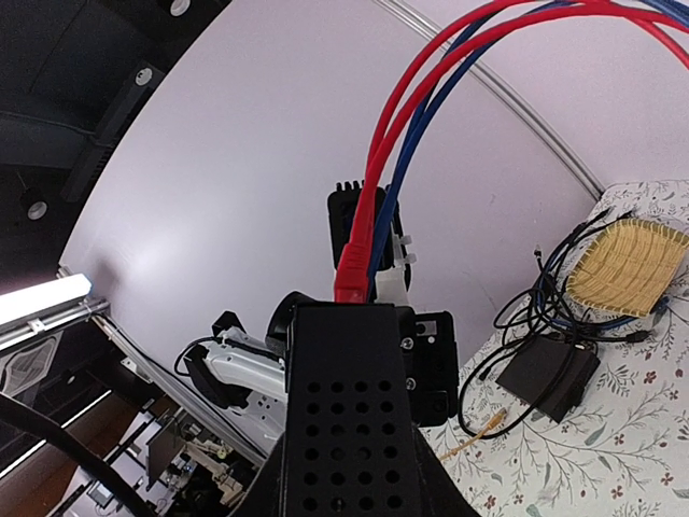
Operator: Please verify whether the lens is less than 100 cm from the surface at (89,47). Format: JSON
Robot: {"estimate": false}
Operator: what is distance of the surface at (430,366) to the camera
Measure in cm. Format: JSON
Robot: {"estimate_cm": 20.2}
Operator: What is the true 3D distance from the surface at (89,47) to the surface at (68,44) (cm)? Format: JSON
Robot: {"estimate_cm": 21.0}
